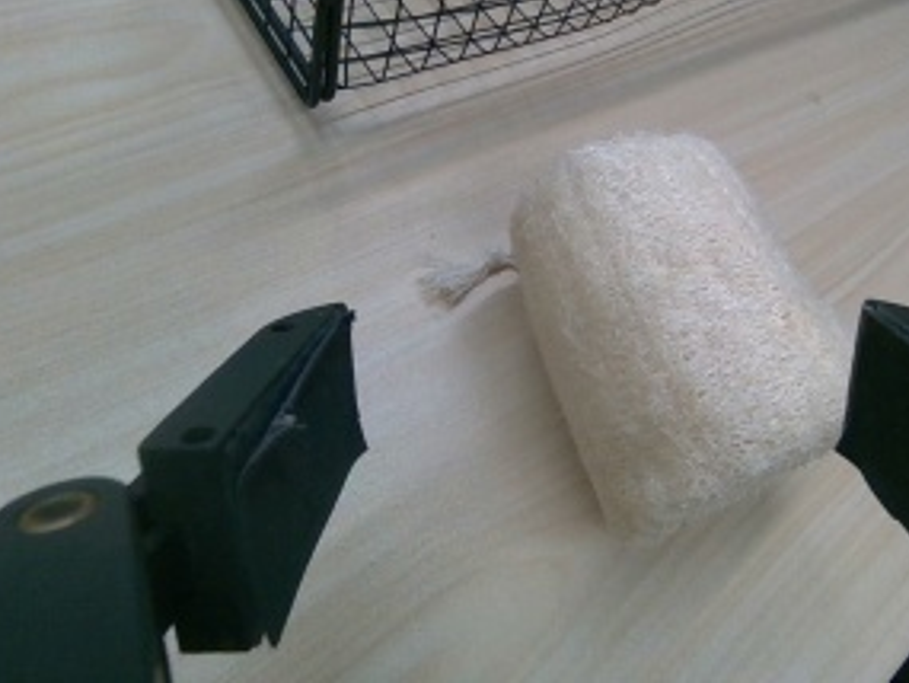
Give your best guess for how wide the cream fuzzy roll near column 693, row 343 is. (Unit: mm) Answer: 55 millimetres.
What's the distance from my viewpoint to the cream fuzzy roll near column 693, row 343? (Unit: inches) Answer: 5.2 inches.
